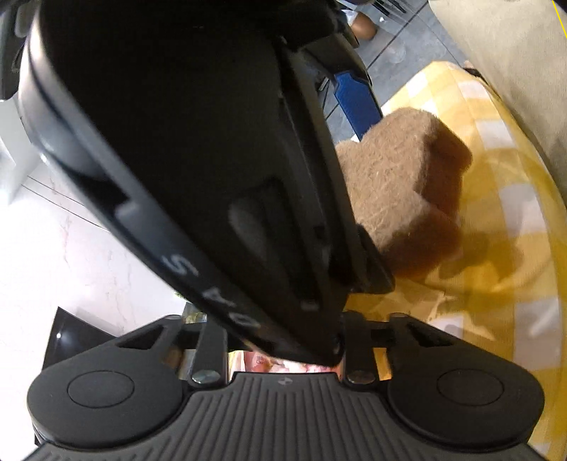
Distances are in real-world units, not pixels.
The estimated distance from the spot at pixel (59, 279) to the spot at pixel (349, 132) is 228 cm.
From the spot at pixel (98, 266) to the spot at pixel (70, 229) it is 41 cm.
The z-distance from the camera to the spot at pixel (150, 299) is 170 cm.
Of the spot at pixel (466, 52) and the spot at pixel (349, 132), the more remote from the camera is the spot at pixel (349, 132).
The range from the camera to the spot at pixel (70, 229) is 157 cm.
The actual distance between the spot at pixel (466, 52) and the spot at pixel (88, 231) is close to 231 cm.
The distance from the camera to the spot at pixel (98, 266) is 160 cm.
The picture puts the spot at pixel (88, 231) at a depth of 164 cm.
